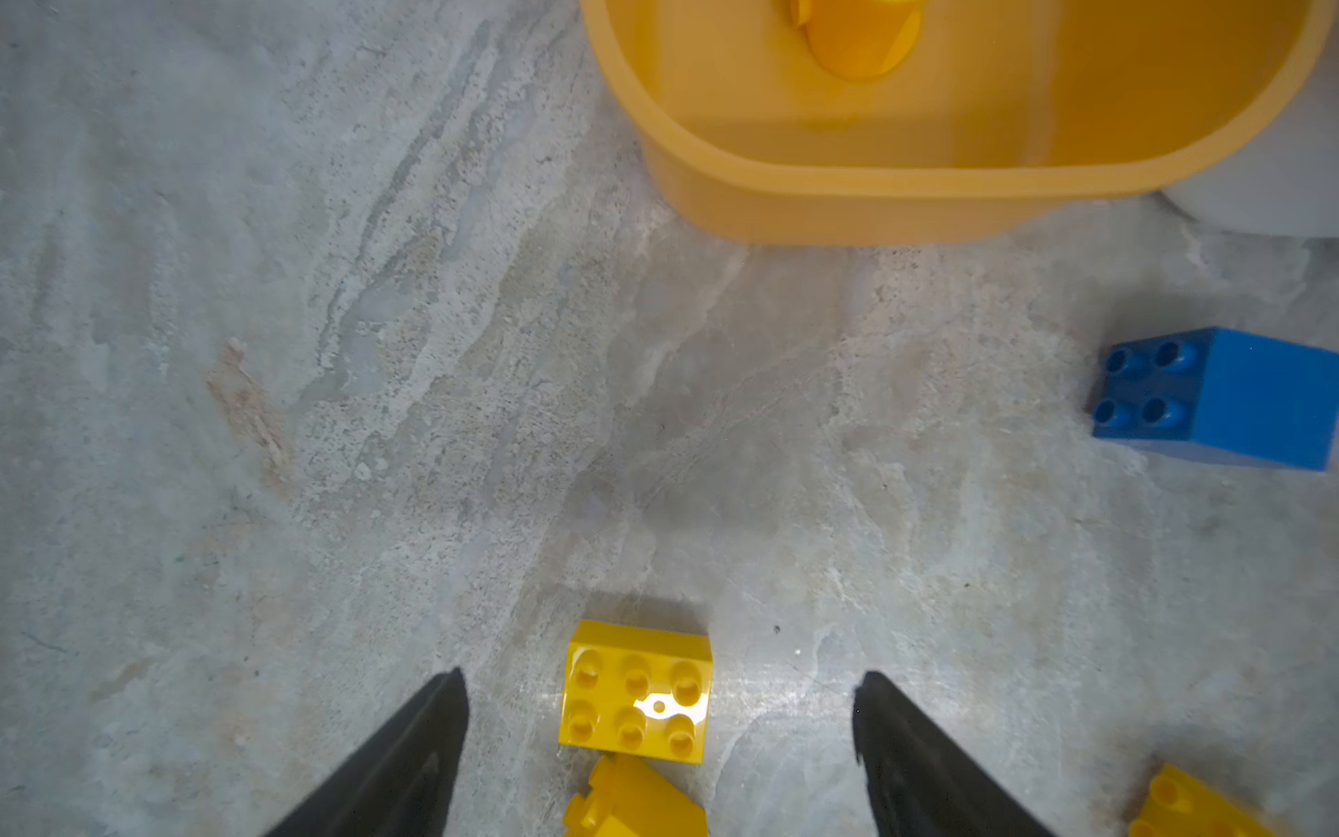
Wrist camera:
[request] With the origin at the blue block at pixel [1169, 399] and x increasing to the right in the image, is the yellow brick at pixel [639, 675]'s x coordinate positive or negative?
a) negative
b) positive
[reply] a) negative
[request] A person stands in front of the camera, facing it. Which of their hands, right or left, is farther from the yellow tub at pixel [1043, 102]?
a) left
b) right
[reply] b) right
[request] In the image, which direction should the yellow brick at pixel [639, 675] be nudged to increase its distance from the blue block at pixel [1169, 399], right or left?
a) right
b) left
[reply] b) left
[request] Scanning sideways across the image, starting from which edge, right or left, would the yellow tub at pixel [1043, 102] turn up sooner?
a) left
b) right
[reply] b) right
